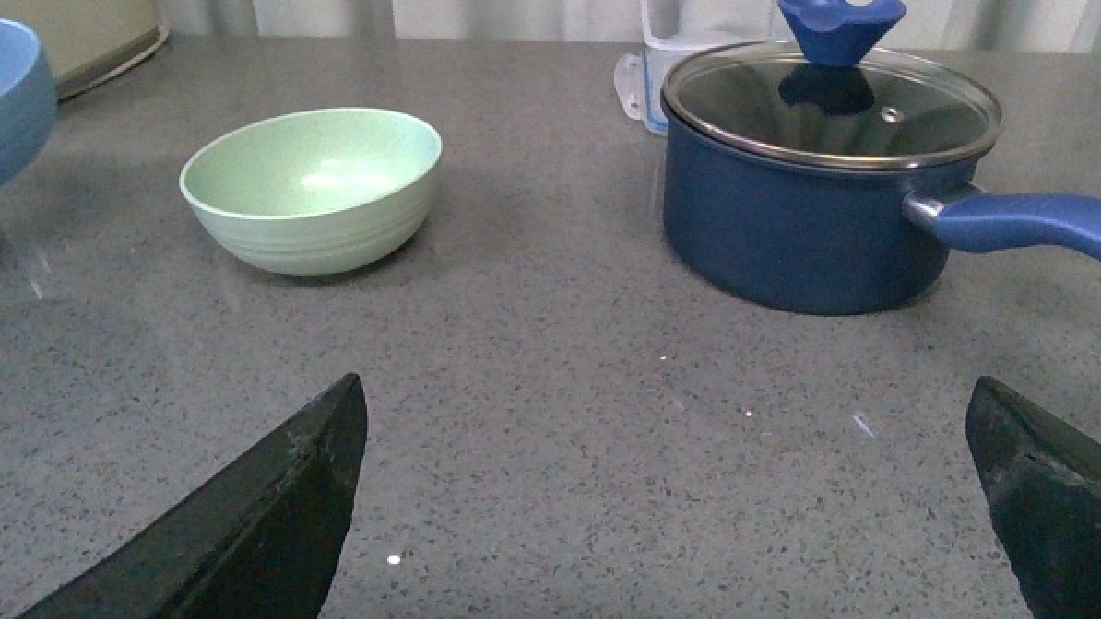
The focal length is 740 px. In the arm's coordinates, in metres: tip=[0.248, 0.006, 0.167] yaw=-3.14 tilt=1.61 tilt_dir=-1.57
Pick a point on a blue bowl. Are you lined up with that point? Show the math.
Blue bowl: at (26, 78)
Going straight down, the gripper lands: below the image
Offset right in the image ≈ -0.281 m
Offset up in the image ≈ 0.261 m
Image right, in the arm's axes = (cos(yaw), sin(yaw)) = (cos(-3.14), sin(-3.14)) = (-1.000, -0.002)
Image up, in the arm's axes = (-sin(yaw), cos(yaw)) = (0.002, -1.000)
Move = offset right × image right + offset up × image up = -0.281 × (-1.000, -0.002) + 0.261 × (0.002, -1.000) = (0.282, -0.260) m
New position = tip + move = (0.248, 0.006) + (0.282, -0.260) = (0.530, -0.254) m
Length of the move = √(0.282² + (-0.260)²) = 0.384 m
Lined up (within 0.02 m)? 0.384 ≥ 0.02, so no
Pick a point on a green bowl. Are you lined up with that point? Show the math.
Green bowl: at (314, 192)
Going straight down, the gripper lands: below the image
Offset right in the image ≈ -0.184 m
Offset up in the image ≈ 0.332 m
Image right, in the arm's axes = (cos(yaw), sin(yaw)) = (cos(-3.14), sin(-3.14)) = (-1.000, -0.002)
Image up, in the arm's axes = (-sin(yaw), cos(yaw)) = (0.002, -1.000)
Move = offset right × image right + offset up × image up = -0.184 × (-1.000, -0.002) + 0.332 × (0.002, -1.000) = (0.185, -0.332) m
New position = tip + move = (0.248, 0.006) + (0.185, -0.332) = (0.433, -0.326) m
Length of the move = √(0.185² + (-0.332)²) = 0.380 m
Lined up (within 0.02 m)? 0.380 ≥ 0.02, so no
